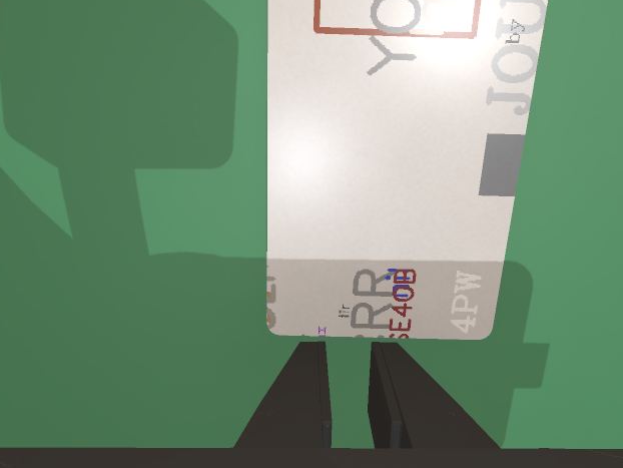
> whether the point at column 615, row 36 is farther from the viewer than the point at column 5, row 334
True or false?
False
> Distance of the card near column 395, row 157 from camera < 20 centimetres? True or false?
True
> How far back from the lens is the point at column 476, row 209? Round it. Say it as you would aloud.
Eleven centimetres
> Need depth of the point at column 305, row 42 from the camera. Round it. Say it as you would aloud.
Ten centimetres
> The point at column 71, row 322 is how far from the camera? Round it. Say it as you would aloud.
Twelve centimetres
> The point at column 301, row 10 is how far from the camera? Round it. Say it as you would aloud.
Ten centimetres
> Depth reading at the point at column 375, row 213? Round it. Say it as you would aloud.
Eleven centimetres
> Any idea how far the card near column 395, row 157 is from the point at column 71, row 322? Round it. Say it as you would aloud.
Eight centimetres
